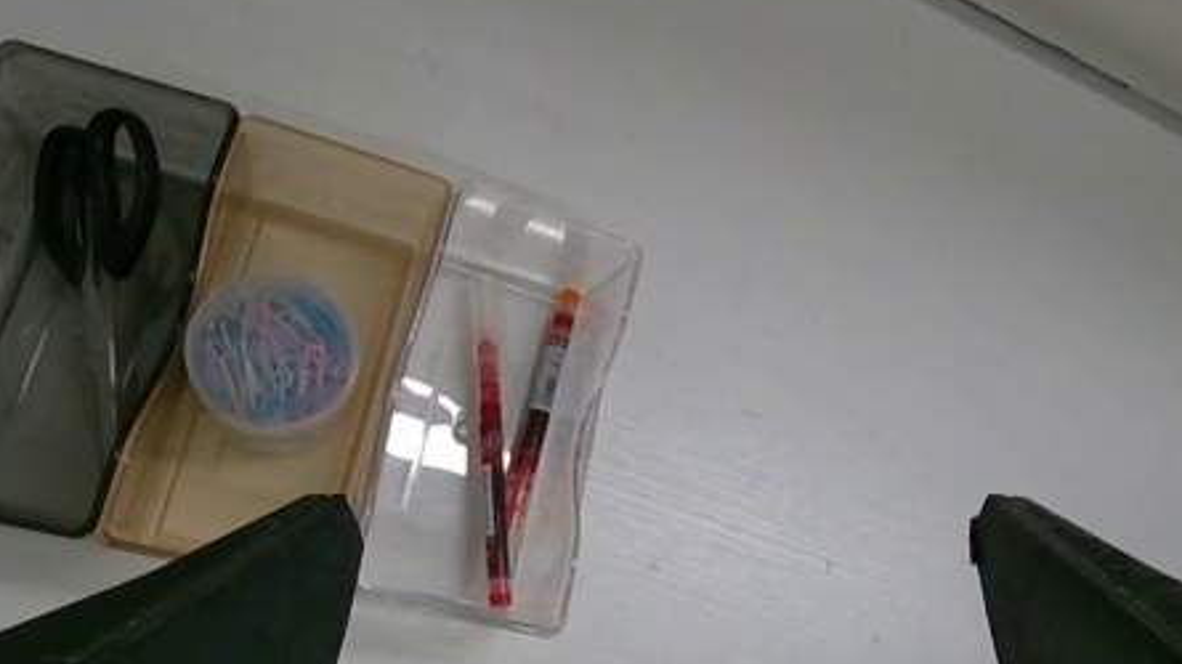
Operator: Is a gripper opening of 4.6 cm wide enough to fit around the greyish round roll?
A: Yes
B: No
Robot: B: No
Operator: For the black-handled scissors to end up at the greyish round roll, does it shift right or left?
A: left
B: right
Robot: B: right
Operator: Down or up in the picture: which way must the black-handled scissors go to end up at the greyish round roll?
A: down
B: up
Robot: A: down
